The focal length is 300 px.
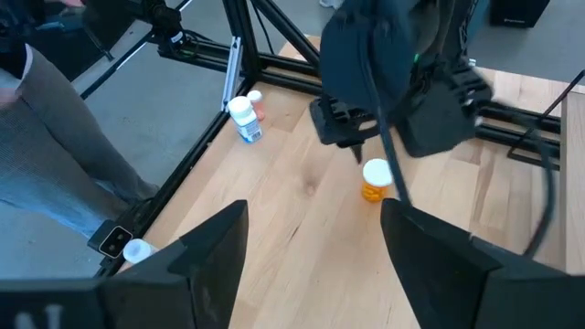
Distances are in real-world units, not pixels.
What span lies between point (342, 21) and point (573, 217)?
0.307 metres

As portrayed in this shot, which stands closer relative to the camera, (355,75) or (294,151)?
(355,75)

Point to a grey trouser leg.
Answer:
[46,156]

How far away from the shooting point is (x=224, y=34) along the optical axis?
2.282 metres

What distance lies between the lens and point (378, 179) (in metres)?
0.428

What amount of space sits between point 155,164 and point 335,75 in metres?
1.653

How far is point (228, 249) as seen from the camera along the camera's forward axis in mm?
79

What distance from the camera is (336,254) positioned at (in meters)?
0.440

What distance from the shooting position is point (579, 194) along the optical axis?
300 mm

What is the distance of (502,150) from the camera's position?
50.5 cm

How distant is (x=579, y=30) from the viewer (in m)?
1.688

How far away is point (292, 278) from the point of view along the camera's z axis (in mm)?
428

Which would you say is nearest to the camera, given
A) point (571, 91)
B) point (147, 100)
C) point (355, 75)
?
point (355, 75)

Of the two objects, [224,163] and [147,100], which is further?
[147,100]

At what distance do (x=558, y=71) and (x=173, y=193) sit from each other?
6.489 ft

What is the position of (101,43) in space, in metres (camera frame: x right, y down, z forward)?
(-1.467, -0.917, 2.252)

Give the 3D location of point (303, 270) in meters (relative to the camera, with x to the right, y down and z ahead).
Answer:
(0.018, 0.160, 0.432)

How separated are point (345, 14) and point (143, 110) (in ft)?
6.706
